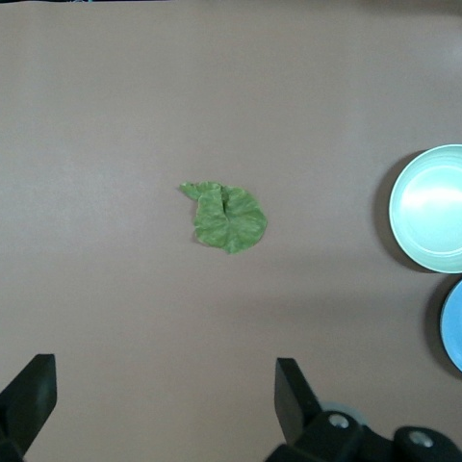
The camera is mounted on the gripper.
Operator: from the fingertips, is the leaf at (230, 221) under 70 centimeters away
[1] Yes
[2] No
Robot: 1
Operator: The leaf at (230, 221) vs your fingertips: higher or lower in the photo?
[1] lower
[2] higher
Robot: 2
